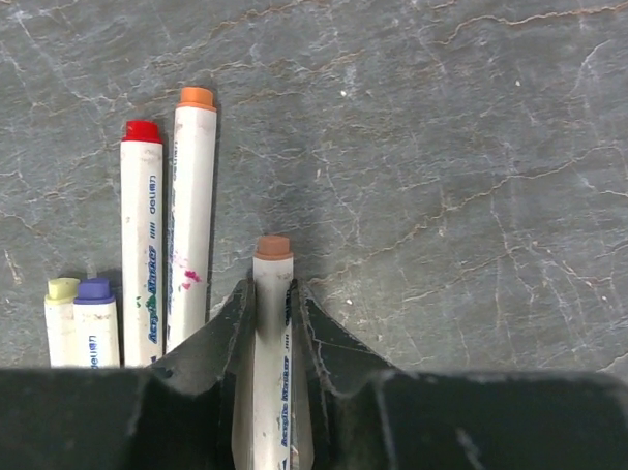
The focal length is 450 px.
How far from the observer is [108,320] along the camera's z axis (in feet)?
0.455

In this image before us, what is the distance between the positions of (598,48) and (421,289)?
0.325ft

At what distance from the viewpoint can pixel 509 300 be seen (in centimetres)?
16.2

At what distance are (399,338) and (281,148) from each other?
0.256 ft

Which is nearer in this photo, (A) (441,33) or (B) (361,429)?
(B) (361,429)

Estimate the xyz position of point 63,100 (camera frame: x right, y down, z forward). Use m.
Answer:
(-0.083, -0.045, 0.141)

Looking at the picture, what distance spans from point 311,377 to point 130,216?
9.2 centimetres

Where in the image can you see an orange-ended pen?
(191, 206)

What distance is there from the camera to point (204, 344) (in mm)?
89

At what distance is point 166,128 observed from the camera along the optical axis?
145 mm

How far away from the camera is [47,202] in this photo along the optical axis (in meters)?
0.144

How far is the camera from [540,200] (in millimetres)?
159

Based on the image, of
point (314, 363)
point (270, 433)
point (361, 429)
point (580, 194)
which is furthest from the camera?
point (580, 194)

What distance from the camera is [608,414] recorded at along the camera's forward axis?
3.4 centimetres

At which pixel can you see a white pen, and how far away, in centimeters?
(273,370), 13.9 centimeters

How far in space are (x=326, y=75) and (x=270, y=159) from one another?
0.033 meters

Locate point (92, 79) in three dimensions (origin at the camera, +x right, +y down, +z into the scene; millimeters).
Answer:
(-73, -51, 141)

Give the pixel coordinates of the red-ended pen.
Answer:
(142,247)

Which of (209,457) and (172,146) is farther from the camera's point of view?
(172,146)

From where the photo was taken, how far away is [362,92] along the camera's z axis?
150 millimetres
